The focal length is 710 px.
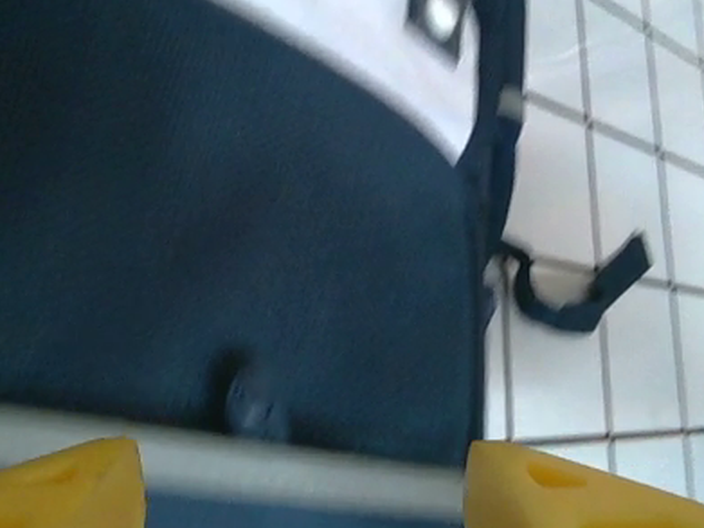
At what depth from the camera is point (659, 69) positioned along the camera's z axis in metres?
0.565

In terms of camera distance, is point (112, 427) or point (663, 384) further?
point (663, 384)

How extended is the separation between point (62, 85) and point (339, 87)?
7.1 cm

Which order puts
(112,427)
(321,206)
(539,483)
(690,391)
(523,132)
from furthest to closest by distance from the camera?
(690,391)
(523,132)
(321,206)
(112,427)
(539,483)

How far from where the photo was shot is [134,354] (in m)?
0.137

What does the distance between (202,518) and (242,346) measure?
35 mm

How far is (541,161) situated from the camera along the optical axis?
43.3 cm

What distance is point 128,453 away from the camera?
0.285ft

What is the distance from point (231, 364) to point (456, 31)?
0.132 m

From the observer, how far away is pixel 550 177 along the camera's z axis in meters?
0.439

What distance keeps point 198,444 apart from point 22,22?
9.0 cm

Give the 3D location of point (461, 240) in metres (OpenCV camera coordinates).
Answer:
(0.031, -0.007, 0.205)

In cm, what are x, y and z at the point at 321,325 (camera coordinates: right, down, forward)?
(-0.7, 1.4, 16.8)

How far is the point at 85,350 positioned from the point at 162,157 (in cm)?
4.2

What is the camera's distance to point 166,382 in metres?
0.141

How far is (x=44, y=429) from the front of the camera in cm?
12.6

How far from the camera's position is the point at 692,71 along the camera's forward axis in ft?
1.997

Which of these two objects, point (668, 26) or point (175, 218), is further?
point (668, 26)

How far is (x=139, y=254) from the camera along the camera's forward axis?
140 millimetres

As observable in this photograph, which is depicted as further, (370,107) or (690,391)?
(690,391)

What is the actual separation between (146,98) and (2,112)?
2.9cm

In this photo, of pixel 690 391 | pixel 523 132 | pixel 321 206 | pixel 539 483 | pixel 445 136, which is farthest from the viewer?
pixel 690 391

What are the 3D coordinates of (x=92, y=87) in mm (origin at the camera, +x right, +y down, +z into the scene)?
(-52, -35, 138)
